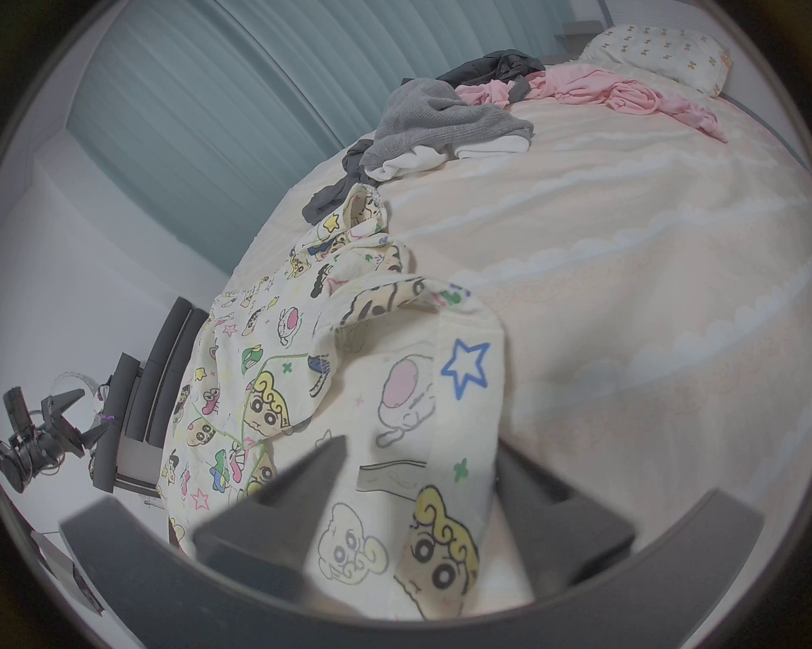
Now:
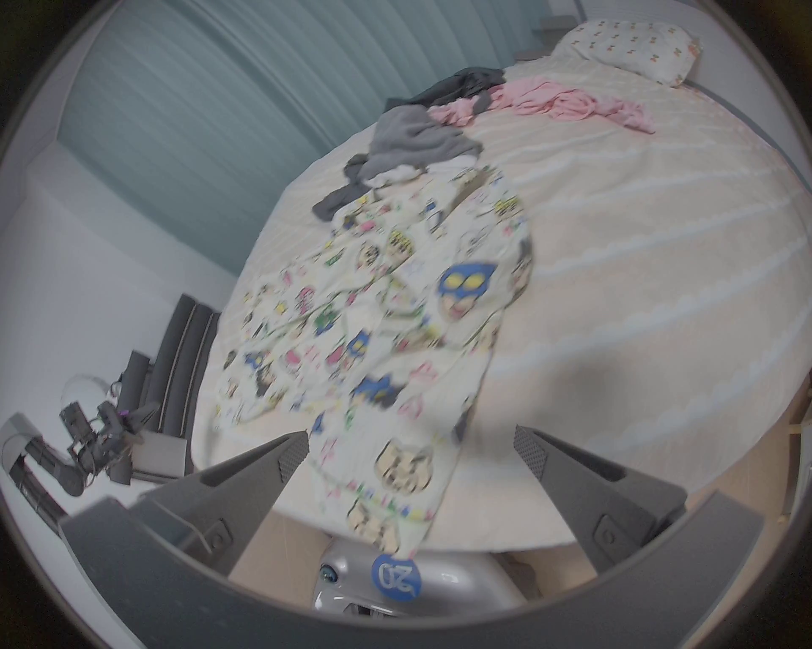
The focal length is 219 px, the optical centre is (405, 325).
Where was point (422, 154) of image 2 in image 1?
[451, 131]
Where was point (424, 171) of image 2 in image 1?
[452, 157]
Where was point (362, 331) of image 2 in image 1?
[335, 434]
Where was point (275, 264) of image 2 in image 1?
[255, 277]
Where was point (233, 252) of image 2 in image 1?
[234, 256]
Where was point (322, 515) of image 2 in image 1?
out of view
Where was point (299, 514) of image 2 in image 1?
out of view
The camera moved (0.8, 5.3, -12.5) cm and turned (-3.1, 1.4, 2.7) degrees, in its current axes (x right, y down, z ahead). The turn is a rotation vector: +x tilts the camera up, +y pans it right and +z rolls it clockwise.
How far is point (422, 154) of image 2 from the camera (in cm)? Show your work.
Match in image 1: (451, 131)
Lens distortion: too large to triangulate
Depth by eye ≈ 31.1 cm
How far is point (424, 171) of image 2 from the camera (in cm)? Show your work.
Match in image 1: (452, 157)
Lens distortion: too large to triangulate
Depth by eye ≈ 33.8 cm
